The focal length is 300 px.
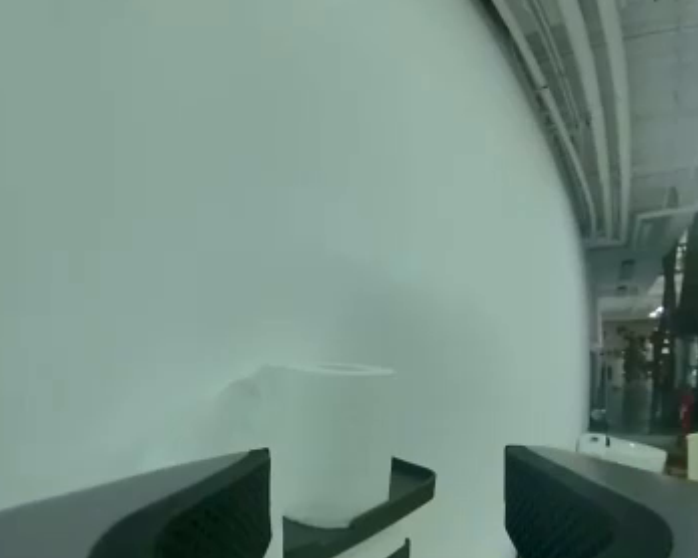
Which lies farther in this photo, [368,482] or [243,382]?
[243,382]

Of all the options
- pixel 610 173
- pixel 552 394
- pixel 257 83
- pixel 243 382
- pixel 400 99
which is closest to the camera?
pixel 243 382

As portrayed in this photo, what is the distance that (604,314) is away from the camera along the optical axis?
3961 millimetres

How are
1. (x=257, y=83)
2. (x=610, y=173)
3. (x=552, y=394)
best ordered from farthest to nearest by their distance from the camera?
(x=610, y=173) → (x=552, y=394) → (x=257, y=83)

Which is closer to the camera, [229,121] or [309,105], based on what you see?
[229,121]

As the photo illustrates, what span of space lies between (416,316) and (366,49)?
37.9cm

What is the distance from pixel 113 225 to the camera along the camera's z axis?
0.167 m

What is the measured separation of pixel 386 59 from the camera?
0.415m

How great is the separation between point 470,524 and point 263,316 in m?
0.524

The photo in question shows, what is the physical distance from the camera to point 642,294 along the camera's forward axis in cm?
354.9

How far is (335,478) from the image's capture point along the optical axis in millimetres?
162

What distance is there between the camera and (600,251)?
318.1 cm

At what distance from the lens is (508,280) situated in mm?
646

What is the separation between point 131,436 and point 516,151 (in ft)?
3.799

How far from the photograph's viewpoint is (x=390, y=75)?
0.414m

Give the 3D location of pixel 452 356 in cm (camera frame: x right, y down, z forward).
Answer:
(15.2, 11.3, 41.8)

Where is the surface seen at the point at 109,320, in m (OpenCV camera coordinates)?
(-0.143, 0.021, 0.158)

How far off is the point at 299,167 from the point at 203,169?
90mm

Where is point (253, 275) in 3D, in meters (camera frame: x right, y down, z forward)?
(-0.073, -0.003, 0.230)

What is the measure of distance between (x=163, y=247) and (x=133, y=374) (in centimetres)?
8.1

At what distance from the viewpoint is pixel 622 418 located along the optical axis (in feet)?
10.834

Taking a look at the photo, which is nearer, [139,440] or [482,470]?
[139,440]

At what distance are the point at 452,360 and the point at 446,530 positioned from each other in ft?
0.899
